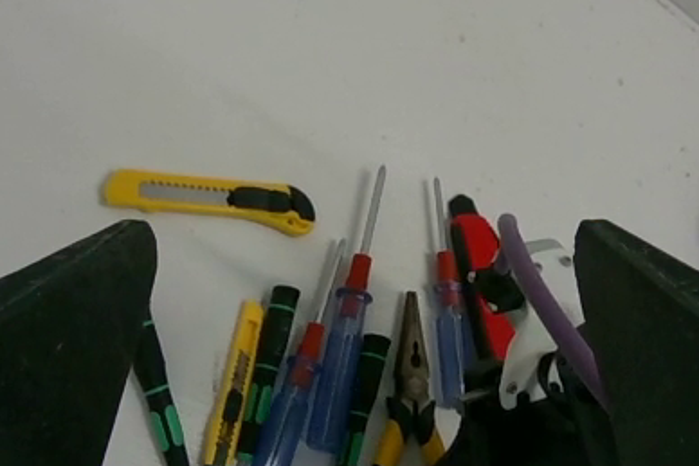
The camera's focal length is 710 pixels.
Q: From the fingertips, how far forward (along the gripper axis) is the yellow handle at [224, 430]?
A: Around 1.6 inches
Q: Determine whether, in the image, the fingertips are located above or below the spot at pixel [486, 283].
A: Above
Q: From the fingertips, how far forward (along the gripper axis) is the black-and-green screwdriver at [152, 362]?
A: Around 2.6 inches
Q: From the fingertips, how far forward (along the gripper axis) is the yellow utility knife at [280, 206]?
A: Around 6.7 inches
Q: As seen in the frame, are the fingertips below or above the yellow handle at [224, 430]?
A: Above
